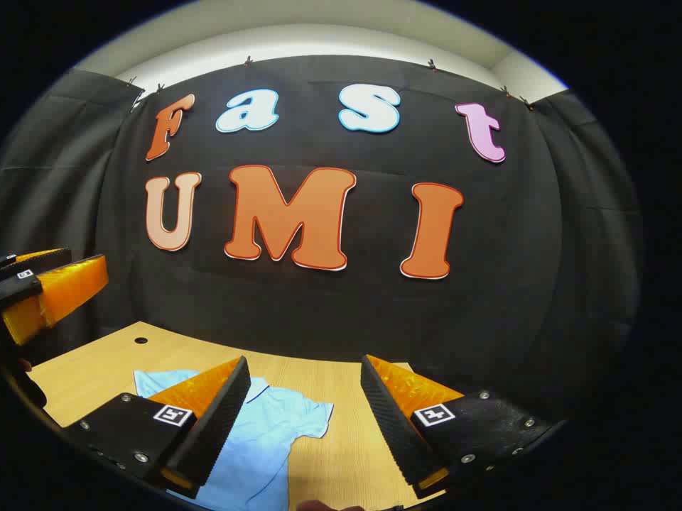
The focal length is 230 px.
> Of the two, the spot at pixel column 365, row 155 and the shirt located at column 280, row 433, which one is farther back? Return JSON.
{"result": "spot at pixel column 365, row 155"}
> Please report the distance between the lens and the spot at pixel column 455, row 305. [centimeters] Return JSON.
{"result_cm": 63.9}
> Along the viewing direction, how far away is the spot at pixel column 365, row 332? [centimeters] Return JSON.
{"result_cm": 65.4}
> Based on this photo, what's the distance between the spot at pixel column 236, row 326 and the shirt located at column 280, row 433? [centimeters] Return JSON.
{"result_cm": 42.4}
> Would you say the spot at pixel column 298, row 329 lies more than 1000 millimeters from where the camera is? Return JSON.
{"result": false}
